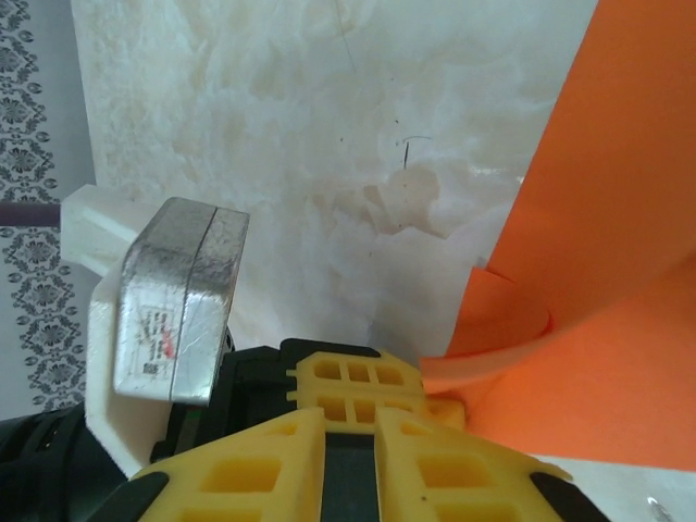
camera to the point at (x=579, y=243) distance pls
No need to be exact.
12 cm
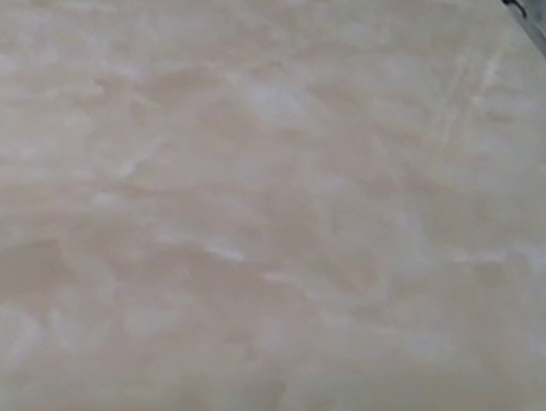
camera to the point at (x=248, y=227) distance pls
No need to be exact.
29 cm
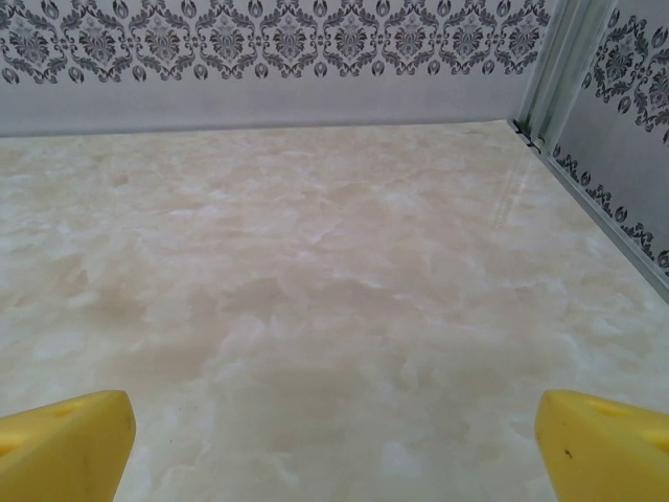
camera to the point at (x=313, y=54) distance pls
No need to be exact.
40 cm
